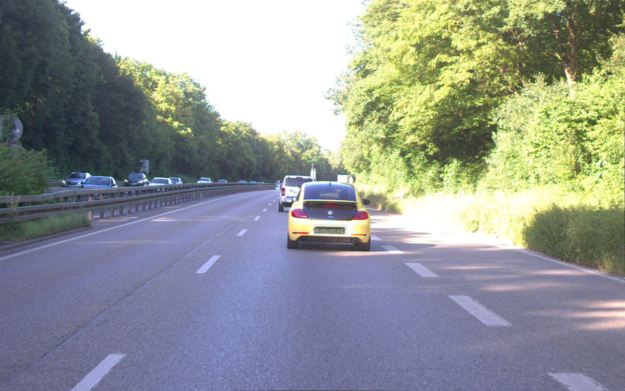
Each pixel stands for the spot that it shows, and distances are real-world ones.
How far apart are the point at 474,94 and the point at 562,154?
44.6 feet

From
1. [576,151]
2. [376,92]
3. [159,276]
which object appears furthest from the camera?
[376,92]

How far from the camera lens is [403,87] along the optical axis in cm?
5568

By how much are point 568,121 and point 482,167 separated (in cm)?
1863

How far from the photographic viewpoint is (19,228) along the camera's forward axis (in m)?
22.8

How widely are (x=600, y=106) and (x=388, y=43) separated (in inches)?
926

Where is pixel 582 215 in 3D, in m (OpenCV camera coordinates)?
(5.68, 0.49, 23.25)

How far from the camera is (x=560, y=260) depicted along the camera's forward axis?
2229 cm

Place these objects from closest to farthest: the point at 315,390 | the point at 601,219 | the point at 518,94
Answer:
the point at 315,390, the point at 601,219, the point at 518,94

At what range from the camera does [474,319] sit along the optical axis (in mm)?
12286

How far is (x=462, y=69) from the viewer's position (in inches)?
2041

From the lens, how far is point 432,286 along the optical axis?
15896mm

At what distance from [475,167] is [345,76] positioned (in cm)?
1627

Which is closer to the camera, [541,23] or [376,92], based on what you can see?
[541,23]

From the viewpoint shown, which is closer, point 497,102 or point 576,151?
point 576,151

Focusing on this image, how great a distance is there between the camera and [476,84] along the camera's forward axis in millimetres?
53747

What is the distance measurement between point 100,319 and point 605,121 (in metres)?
34.3

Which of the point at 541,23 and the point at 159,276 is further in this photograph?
the point at 541,23

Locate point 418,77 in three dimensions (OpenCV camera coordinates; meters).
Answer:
(5.28, -5.53, 54.47)

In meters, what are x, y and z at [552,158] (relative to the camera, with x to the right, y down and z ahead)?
(9.17, -1.23, 42.19)

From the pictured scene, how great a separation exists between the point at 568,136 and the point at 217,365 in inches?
1325

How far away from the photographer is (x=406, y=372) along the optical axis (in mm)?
8882

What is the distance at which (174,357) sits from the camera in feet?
30.7
